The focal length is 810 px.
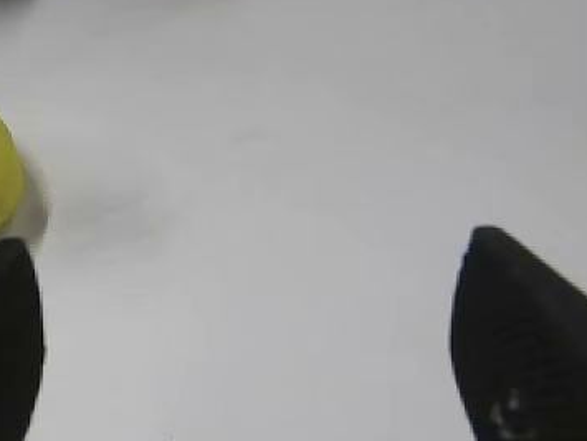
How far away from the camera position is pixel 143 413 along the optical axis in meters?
0.317

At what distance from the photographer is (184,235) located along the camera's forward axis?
353mm

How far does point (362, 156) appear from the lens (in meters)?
0.372

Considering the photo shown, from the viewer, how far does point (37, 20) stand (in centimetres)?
41.2

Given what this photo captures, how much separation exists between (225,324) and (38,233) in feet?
0.307

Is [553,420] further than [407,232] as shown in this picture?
No

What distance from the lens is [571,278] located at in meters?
0.343

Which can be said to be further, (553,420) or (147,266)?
(147,266)

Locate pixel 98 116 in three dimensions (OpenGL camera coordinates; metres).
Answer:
(-0.094, 0.050, -0.384)

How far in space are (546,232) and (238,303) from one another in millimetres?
133

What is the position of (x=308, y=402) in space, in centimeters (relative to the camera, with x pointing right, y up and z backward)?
(0.5, -6.8, -31.8)

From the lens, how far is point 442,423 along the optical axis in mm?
314

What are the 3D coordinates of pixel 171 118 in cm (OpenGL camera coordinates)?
(-5.9, 4.9, -38.3)

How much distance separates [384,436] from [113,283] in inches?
4.92

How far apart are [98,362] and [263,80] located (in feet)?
0.508

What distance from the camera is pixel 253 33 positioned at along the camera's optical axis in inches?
16.06

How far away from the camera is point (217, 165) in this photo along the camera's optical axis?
0.370m

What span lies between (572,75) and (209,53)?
6.99 inches

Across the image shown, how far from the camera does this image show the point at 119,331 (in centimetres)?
33.3

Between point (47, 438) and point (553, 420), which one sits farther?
point (47, 438)

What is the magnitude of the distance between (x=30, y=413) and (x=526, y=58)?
1.104 feet
